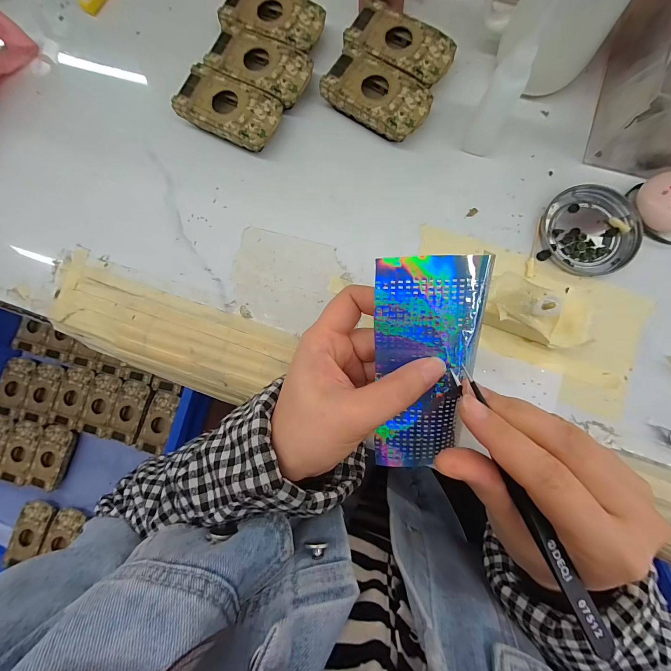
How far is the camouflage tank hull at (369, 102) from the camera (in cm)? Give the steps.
Edges: (330, 68), (423, 122)
Physical size ≈ 9.8 cm
Apparent size = sqrt((423 - 330)^2 + (122 - 68)^2) = 108 px
Focal length ≈ 310 px
Depth = focal length * physical size / apparent size = 310 * 9.8 / 108 = 28.1 cm
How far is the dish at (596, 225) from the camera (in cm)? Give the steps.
Edges: (538, 230), (643, 230)
Physical size ≈ 9.2 cm
Apparent size = 643 - 538 = 105 px
Depth = focal length * physical size / apparent size = 310 * 9.2 / 105 = 27.2 cm
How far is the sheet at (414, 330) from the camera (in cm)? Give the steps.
Edges: (430, 254), (430, 465)
Physical size ≈ 12.2 cm
Apparent size = 465 - 254 = 211 px
Depth = focal length * physical size / apparent size = 310 * 12.2 / 211 = 17.9 cm
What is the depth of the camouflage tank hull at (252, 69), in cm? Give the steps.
Edges: (217, 38), (306, 87)
Physical size ≈ 9.7 cm
Apparent size = sqrt((306 - 217)^2 + (87 - 38)^2) = 102 px
Depth = focal length * physical size / apparent size = 310 * 9.7 / 102 = 29.5 cm
